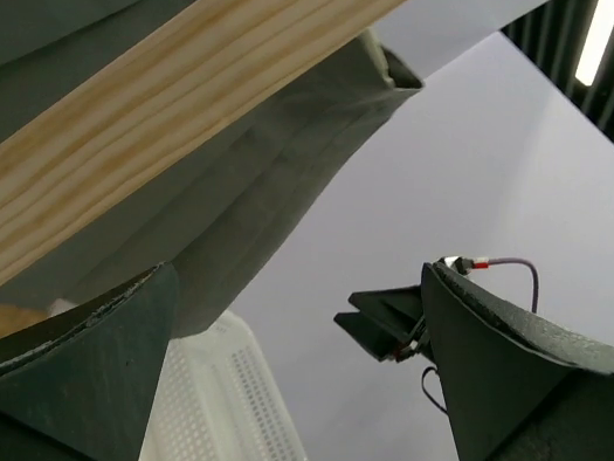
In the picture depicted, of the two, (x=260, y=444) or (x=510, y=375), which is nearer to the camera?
(x=510, y=375)

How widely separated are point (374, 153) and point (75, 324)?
1045mm

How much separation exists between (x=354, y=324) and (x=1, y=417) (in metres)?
0.550

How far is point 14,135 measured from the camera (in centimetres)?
19.1

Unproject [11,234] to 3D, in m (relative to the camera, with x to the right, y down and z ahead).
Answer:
(-0.128, 0.002, 0.199)

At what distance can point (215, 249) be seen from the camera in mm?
483

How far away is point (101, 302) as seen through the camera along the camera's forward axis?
109 mm

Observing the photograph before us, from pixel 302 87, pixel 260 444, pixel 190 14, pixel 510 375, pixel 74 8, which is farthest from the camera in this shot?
pixel 260 444

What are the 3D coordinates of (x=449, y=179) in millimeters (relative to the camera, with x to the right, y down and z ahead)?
(318, -113, 1017)

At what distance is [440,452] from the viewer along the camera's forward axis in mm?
845

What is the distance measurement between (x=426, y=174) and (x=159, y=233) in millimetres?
736

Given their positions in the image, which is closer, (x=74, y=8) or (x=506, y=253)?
(x=74, y=8)

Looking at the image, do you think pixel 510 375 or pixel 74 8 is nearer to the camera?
pixel 510 375

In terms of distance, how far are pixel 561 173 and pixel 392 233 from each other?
0.373 m

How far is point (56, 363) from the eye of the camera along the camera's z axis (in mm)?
82

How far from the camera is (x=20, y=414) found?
0.238ft

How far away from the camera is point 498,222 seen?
3.117ft

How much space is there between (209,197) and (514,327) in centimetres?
37.6

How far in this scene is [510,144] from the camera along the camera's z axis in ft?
3.280

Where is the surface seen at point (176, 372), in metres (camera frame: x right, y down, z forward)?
(-0.175, 0.190, 0.623)

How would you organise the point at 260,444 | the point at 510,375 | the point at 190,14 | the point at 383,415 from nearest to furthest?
the point at 510,375, the point at 190,14, the point at 260,444, the point at 383,415

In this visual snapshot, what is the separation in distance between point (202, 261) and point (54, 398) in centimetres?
41.0

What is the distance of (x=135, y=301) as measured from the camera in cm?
11.6
